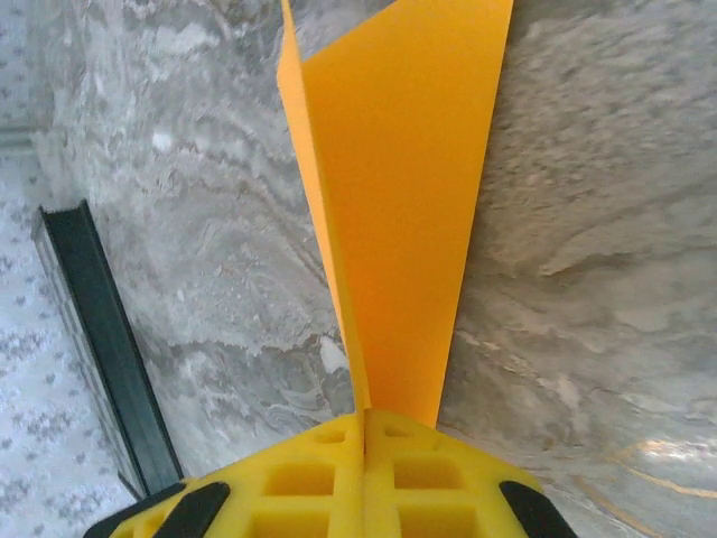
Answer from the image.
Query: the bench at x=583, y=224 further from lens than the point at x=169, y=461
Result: No
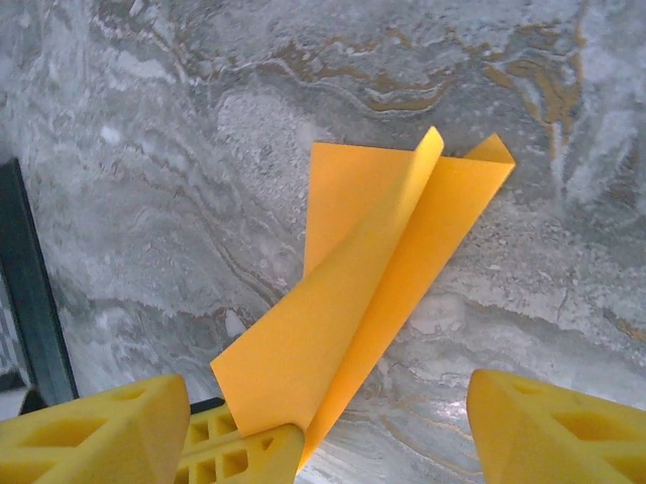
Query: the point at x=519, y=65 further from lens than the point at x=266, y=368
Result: No
